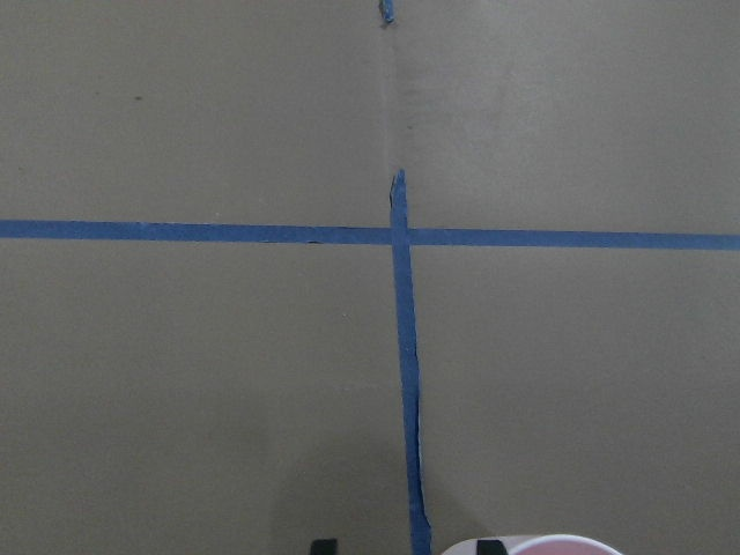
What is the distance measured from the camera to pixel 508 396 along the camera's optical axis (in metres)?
0.277

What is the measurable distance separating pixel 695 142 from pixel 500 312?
18.6 cm

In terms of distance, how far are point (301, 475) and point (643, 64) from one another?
34.2cm

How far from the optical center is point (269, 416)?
25.7 centimetres

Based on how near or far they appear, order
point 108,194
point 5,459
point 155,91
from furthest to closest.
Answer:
point 155,91, point 108,194, point 5,459

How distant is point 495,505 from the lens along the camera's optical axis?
25.9 centimetres

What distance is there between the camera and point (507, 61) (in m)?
0.347

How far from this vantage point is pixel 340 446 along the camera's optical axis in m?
0.257

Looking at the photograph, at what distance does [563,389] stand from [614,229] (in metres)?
0.104

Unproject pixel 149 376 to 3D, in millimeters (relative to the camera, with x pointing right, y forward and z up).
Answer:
(-105, 255, -45)

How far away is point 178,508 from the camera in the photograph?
239 millimetres

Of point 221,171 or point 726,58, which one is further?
point 726,58

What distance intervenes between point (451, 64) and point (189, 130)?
0.166 m

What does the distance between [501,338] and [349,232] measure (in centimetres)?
9.9

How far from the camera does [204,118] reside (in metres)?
0.303

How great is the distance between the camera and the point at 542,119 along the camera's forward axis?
336 mm

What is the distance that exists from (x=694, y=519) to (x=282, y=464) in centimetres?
20.8

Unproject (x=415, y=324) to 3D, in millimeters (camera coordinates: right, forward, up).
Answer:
(24, 282, -23)

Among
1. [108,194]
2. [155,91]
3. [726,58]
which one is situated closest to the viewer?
[108,194]

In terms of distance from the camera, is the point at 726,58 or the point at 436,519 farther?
the point at 726,58

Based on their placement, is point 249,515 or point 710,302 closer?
point 249,515

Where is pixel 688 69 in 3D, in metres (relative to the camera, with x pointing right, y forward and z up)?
(0.219, 0.368, 0.145)

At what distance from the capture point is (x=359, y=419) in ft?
0.860
